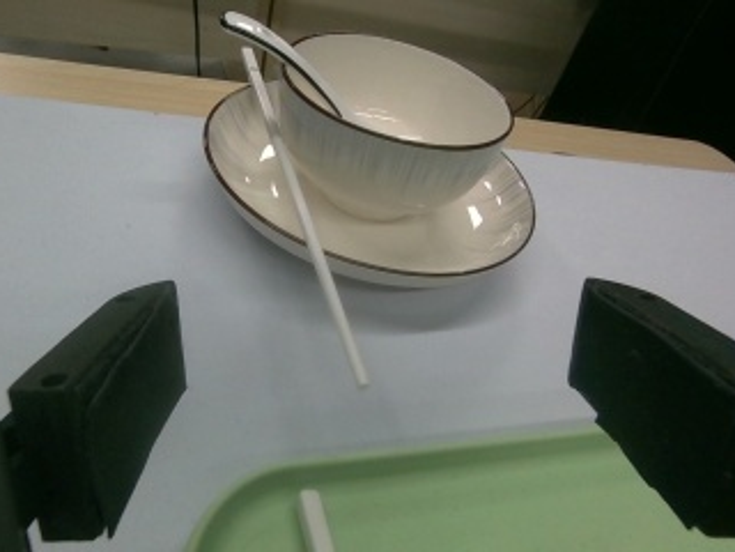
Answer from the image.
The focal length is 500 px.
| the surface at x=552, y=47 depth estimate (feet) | 5.6 |
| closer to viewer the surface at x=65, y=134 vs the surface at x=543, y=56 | surface at x=65, y=134 |
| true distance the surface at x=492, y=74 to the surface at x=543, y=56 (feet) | 0.6 |
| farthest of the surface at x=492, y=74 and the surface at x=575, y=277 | surface at x=492, y=74 |
